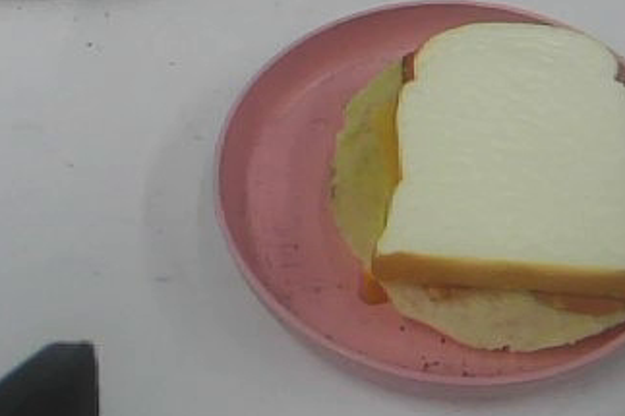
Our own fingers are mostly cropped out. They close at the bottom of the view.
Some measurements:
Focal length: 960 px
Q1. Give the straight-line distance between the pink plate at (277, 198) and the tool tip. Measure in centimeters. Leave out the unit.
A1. 32

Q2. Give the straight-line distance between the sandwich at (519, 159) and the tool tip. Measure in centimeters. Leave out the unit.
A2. 28

